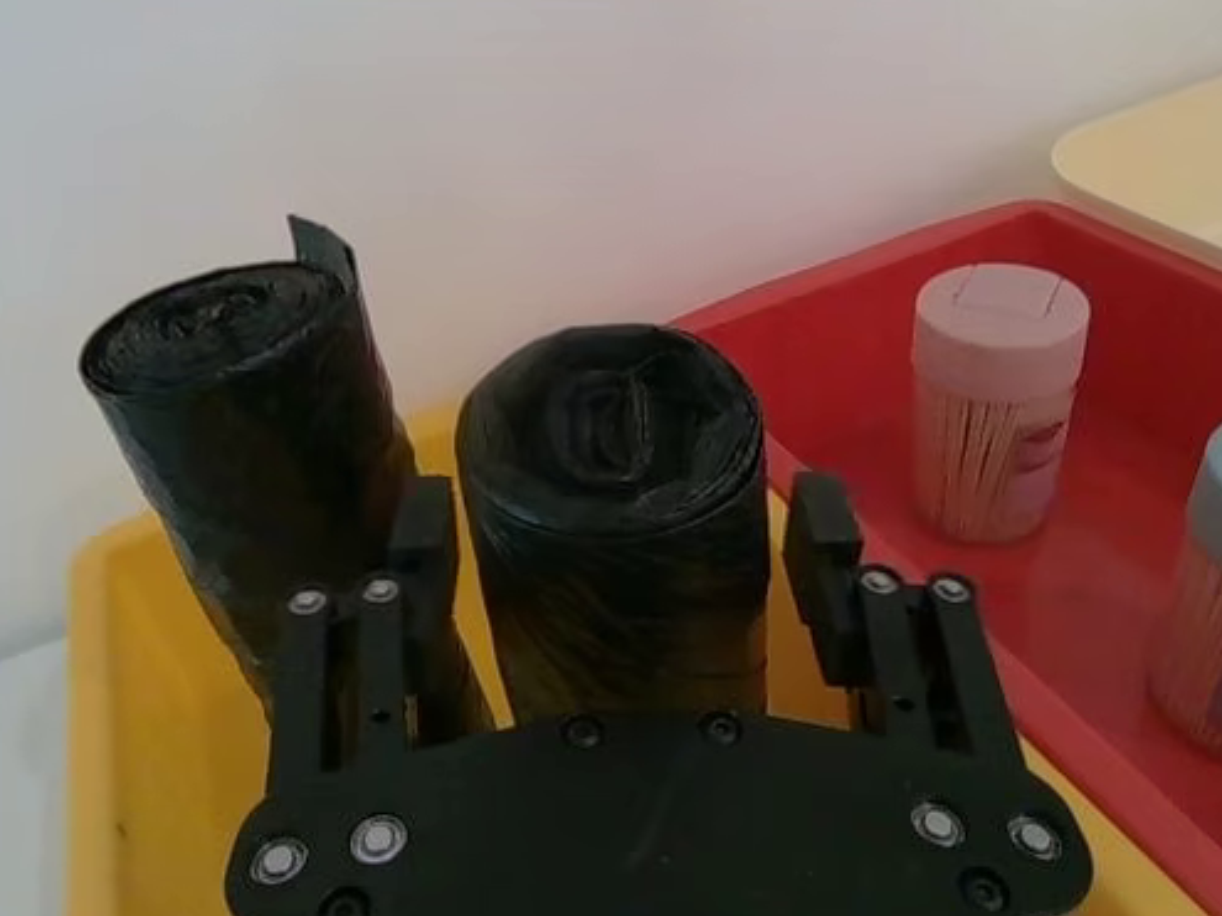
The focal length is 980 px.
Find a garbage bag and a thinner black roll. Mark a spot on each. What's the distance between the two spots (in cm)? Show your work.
Garbage bag: pixel (615, 472), depth: about 14.2 cm
Thinner black roll: pixel (248, 406), depth: about 15.2 cm
Difference across the image: about 5.8 cm
Depth difference = 15.2 - 14.2 = 1.0 cm
Total distance = sqrt(difference across the image^2 + depth difference^2) = sqrt(5.8^2 + 1.0^2) = 5.9 cm
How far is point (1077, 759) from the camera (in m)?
0.18
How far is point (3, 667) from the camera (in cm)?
34.6
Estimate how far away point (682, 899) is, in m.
0.10
